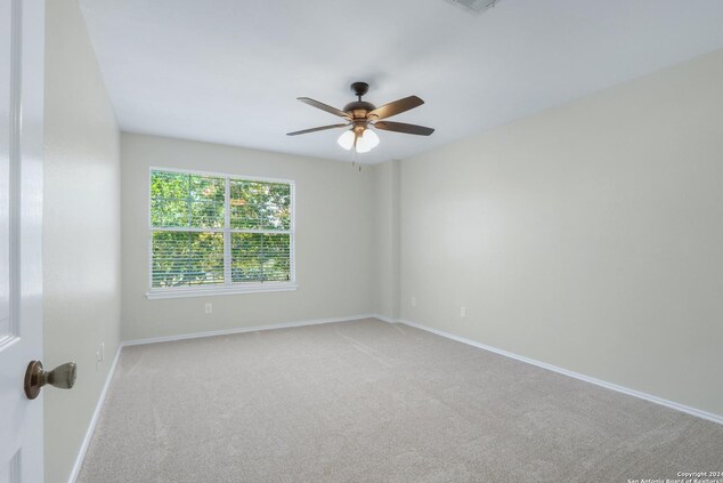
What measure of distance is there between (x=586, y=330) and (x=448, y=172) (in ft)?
7.95

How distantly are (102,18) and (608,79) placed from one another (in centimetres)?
364

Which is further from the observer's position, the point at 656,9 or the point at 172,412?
the point at 172,412

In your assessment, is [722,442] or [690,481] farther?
[722,442]

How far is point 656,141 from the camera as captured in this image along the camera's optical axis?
281 centimetres

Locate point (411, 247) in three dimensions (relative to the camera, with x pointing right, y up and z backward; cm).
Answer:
(74, -8, -542)

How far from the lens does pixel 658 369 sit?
109 inches

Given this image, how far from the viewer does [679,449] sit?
2153mm

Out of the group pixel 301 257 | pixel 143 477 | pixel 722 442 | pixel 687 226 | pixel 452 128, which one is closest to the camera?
pixel 143 477

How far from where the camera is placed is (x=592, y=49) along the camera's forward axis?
2513 mm

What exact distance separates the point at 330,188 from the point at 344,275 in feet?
4.48

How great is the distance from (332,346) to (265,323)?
4.30 feet

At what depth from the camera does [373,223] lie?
234 inches

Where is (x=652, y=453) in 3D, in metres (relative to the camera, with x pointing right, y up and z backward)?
(1.68, -1.22, -2.10)

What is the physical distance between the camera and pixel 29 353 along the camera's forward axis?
723mm

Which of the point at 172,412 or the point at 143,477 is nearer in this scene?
the point at 143,477

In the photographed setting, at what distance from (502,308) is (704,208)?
1.95m

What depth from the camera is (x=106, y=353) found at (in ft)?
9.82

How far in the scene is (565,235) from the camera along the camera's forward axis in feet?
11.2

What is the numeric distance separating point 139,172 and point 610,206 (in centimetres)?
494

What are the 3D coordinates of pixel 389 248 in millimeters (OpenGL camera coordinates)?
(430, -104, -5607)

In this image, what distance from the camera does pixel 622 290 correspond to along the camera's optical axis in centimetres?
300

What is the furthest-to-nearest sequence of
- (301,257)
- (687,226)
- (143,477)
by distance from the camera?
1. (301,257)
2. (687,226)
3. (143,477)
